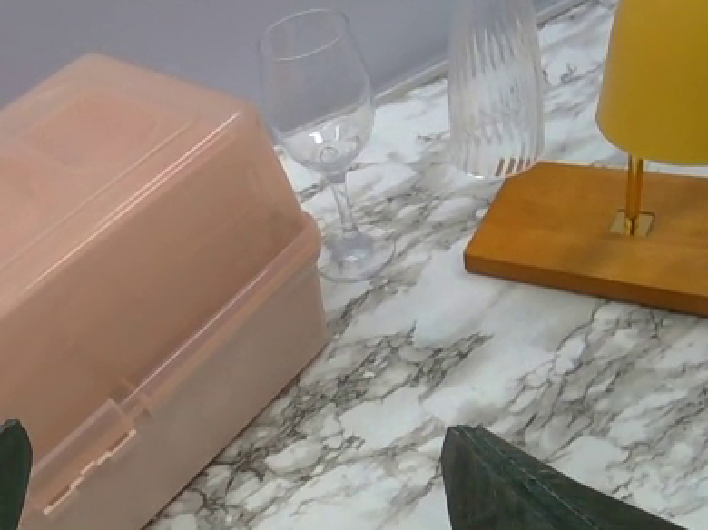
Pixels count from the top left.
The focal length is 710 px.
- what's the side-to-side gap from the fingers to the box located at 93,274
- 3.4 inches to the left.
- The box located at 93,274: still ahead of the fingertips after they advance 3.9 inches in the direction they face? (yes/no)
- Yes.
